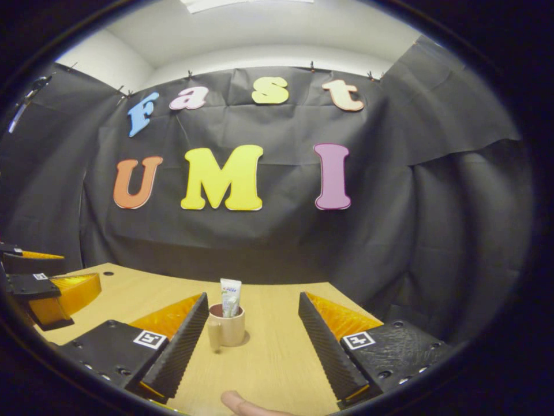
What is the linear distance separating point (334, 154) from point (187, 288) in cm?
82.6

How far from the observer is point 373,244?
2.295ft

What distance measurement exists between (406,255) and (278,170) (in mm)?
728

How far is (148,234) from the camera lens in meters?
0.734

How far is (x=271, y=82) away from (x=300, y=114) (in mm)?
325

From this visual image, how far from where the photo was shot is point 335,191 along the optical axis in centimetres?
69.2

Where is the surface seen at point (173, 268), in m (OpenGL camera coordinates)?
(-0.466, -0.318, -0.714)

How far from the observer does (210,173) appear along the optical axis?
782 mm

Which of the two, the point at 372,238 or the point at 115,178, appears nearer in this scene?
the point at 372,238

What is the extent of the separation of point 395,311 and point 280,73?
1.600 metres

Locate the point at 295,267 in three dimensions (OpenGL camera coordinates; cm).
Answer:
(8.2, -27.8, -72.9)

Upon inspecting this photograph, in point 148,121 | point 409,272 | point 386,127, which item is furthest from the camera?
point 148,121

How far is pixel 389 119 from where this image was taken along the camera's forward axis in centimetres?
73.6

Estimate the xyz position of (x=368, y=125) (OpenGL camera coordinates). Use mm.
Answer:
(449, 444, -733)

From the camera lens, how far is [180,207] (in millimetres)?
764

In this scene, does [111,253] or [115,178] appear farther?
[115,178]

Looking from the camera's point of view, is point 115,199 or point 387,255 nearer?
point 387,255

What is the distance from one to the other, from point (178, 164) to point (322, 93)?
0.883 metres

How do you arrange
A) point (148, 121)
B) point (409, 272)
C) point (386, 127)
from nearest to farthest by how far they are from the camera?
point (409, 272), point (386, 127), point (148, 121)

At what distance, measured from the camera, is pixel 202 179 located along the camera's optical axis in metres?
0.780

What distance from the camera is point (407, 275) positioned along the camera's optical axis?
0.657 metres

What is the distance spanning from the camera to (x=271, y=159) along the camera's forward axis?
2.514ft

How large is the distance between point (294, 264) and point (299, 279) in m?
0.082
